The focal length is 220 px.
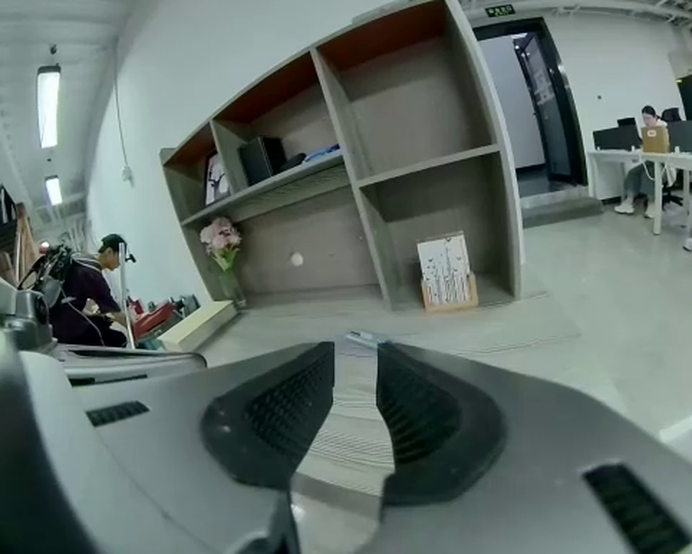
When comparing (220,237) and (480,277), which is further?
(220,237)

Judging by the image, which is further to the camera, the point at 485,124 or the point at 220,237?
the point at 220,237

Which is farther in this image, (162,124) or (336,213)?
(162,124)

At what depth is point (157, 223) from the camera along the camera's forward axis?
1.013m

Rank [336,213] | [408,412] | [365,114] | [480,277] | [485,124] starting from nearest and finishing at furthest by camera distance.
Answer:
1. [408,412]
2. [485,124]
3. [365,114]
4. [480,277]
5. [336,213]

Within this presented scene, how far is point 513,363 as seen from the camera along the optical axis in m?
0.247

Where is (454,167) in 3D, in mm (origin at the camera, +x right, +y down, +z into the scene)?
(231, -226, 389)

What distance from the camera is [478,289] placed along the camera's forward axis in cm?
41.7

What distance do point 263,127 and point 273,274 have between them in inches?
18.52

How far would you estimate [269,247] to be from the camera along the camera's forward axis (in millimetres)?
684

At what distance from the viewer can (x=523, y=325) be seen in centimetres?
29.2

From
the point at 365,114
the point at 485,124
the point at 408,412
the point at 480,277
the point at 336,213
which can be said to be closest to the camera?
the point at 408,412

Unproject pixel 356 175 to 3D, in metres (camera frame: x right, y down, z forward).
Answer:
(0.019, -0.181, 0.360)

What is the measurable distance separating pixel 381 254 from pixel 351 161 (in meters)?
0.189

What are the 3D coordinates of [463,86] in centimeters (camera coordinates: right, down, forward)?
(23.1, -36.0, 28.8)

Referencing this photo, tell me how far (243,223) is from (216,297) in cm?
28.4

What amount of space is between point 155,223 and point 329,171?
1.224m

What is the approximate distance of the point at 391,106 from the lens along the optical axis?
0.368m

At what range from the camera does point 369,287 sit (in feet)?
1.937

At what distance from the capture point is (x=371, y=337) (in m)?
0.391

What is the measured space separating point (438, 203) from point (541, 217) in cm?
266.8

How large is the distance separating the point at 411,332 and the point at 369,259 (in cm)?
24.2

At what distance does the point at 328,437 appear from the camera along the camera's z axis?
25.3cm
